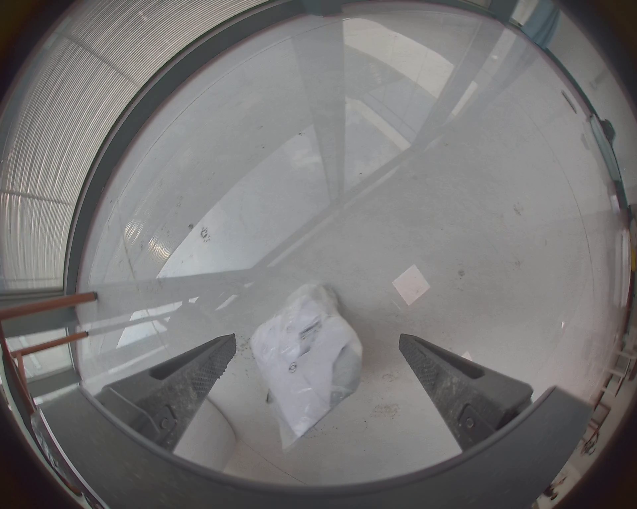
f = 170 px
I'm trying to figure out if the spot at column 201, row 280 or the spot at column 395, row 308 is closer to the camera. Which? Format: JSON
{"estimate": "spot at column 395, row 308"}
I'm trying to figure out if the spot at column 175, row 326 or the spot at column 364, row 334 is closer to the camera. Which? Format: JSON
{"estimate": "spot at column 364, row 334"}
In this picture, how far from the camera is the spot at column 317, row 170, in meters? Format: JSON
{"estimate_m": 0.189}
